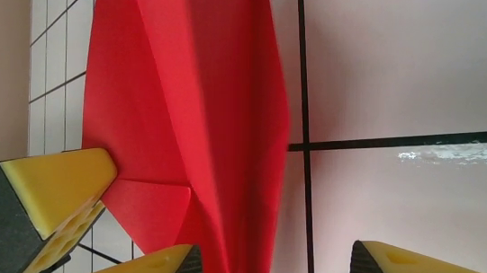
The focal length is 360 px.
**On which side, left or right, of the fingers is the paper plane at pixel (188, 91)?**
left

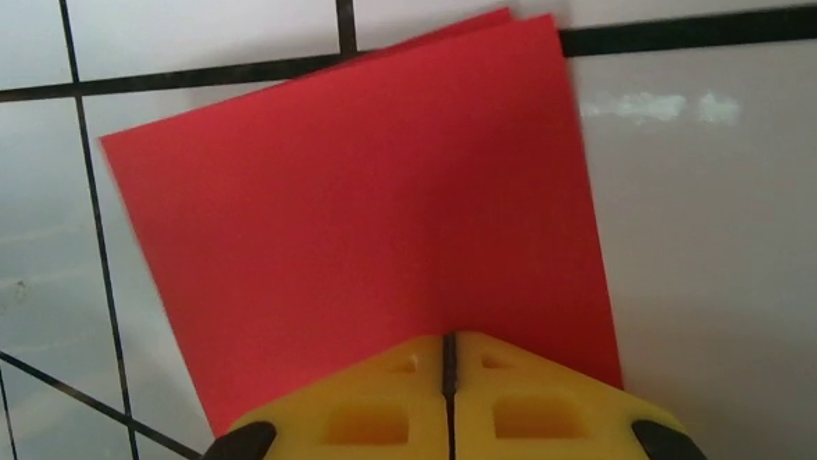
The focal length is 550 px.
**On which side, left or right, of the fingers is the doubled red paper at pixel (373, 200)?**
left

